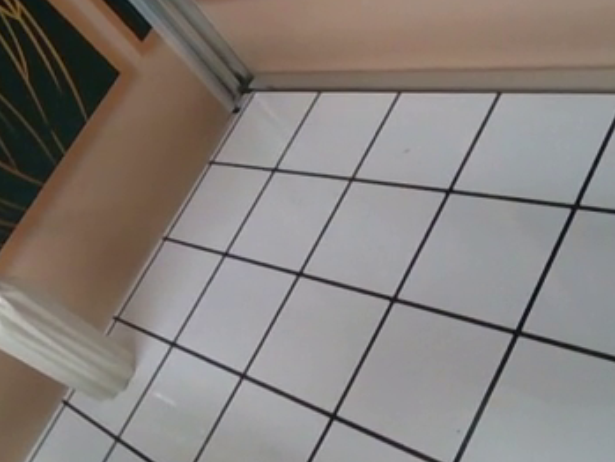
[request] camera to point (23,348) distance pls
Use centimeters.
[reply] Looks like 56 cm.
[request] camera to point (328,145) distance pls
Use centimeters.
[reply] Looks like 68 cm.
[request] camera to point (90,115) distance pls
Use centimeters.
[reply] Looks like 75 cm.
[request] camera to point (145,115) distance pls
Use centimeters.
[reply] Looks like 79 cm.
